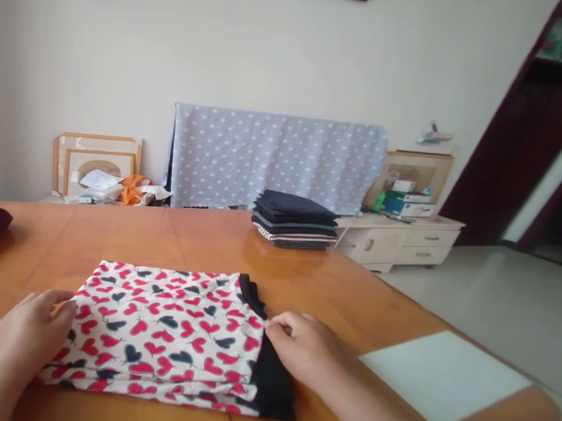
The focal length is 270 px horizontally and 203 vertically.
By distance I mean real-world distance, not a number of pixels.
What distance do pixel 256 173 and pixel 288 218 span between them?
3.118 ft

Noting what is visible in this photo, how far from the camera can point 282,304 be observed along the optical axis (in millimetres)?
568

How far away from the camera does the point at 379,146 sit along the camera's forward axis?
1986mm

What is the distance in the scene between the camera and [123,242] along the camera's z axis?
0.623 m

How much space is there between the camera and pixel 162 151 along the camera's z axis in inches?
55.29

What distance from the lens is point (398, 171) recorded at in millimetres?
2529

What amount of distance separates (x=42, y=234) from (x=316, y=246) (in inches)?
28.83

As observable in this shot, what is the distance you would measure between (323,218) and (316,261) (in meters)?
0.150

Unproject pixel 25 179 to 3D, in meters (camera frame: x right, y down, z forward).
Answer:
(-1.465, -0.224, 1.229)

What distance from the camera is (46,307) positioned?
29.6cm

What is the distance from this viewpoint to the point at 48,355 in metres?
0.269

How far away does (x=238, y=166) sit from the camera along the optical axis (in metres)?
1.559

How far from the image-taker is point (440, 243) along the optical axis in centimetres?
258.4

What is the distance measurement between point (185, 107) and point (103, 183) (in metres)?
0.705

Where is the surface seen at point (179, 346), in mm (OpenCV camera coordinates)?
(-139, 245, 381)

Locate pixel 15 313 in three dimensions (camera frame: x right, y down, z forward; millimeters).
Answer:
(-316, 173, 273)
